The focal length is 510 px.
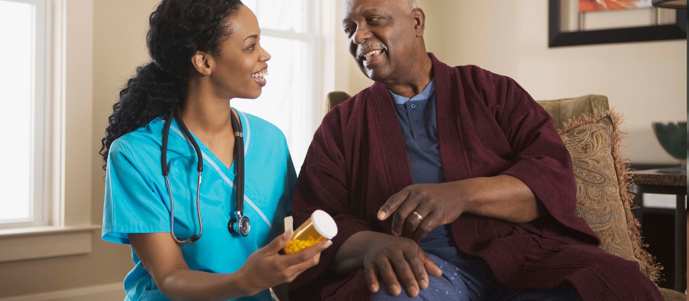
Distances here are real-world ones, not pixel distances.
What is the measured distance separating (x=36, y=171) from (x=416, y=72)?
1.80 m

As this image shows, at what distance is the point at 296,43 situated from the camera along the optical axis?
3162 millimetres

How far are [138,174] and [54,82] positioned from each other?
1355 millimetres

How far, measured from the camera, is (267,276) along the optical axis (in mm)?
927

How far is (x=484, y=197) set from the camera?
113cm

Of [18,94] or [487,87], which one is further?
[18,94]

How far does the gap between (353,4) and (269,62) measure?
1696 millimetres

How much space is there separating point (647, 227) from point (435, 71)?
126 centimetres

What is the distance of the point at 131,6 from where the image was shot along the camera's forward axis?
2.36 meters

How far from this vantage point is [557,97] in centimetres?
288

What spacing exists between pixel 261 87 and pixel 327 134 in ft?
0.74

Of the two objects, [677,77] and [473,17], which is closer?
[677,77]

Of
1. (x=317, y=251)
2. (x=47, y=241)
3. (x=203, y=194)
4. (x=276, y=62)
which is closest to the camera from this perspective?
(x=317, y=251)

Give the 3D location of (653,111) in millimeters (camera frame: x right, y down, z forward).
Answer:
(1562, -198, 2572)

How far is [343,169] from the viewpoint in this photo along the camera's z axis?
1371mm

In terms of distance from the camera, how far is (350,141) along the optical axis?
1404 millimetres

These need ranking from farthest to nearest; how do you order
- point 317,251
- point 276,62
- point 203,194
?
point 276,62 → point 203,194 → point 317,251

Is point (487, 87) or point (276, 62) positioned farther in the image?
point (276, 62)

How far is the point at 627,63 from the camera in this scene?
264 centimetres

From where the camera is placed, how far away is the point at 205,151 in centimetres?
134

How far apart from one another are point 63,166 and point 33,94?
367 mm

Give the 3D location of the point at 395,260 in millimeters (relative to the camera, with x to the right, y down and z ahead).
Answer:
(104, 225, 1042)

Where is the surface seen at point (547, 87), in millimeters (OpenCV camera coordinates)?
(1157, -361, 2904)
